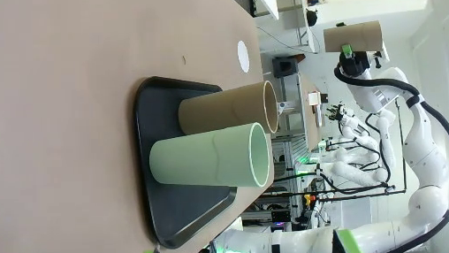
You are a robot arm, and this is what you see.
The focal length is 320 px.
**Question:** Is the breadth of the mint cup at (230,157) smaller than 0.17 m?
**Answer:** Yes

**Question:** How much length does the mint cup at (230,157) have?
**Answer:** 0.169 m

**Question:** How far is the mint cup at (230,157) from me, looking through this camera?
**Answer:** 0.386 m

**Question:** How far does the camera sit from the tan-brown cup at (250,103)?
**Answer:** 0.479 m

